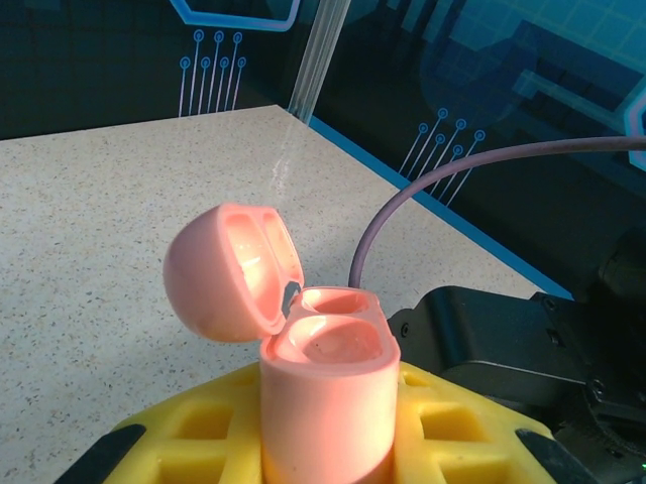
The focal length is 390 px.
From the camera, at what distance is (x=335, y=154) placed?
70.4 cm

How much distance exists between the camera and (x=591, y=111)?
0.537 m

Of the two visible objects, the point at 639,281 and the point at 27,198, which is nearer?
the point at 639,281

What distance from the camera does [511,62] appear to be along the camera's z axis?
0.576 metres

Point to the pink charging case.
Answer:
(328, 363)

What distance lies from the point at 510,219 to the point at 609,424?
566mm

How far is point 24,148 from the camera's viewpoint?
0.451 meters

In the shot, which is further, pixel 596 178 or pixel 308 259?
pixel 596 178

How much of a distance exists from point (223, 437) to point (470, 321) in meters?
0.099

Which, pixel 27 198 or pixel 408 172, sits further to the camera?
pixel 408 172

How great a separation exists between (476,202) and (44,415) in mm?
642

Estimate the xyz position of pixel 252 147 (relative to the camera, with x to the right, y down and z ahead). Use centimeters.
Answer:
(-11.2, -14.9, 62.6)

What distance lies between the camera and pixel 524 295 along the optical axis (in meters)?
0.565

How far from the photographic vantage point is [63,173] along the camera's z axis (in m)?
0.441

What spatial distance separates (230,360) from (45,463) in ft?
0.455

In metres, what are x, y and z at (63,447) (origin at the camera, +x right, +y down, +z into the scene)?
(-0.170, 0.135, 0.254)

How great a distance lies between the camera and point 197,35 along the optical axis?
0.561 m

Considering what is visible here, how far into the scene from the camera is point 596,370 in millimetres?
139
